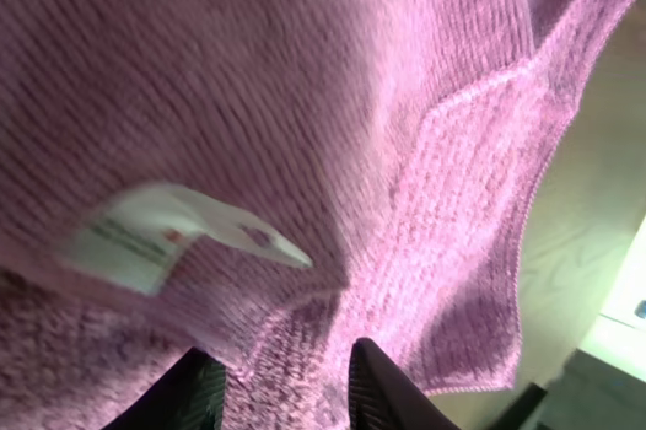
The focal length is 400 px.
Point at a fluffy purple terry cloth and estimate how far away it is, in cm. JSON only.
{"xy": [361, 113], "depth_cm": 9.6}
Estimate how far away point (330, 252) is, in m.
0.11
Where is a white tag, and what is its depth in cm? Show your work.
Position in the image: (127, 248)
Edges: (60, 255), (260, 220)
Apparent span = sqrt((260 - 60)^2 + (255 - 220)^2) = 203 px
True span: about 4.0 cm
Depth = focal length * true span / apparent span = 400 * 4.0 / 203 = 7.9 cm
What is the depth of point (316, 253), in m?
0.10
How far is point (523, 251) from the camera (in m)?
0.27
